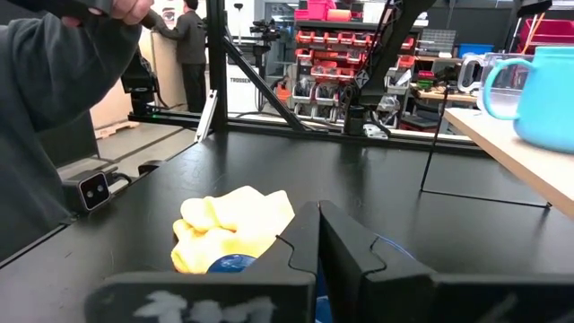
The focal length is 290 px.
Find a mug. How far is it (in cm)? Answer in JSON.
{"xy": [543, 117], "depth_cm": 27.0}
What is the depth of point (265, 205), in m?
0.362
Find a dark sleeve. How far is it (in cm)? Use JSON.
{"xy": [70, 61], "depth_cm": 39.9}
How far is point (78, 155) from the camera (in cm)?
270.7
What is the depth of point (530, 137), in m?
0.285
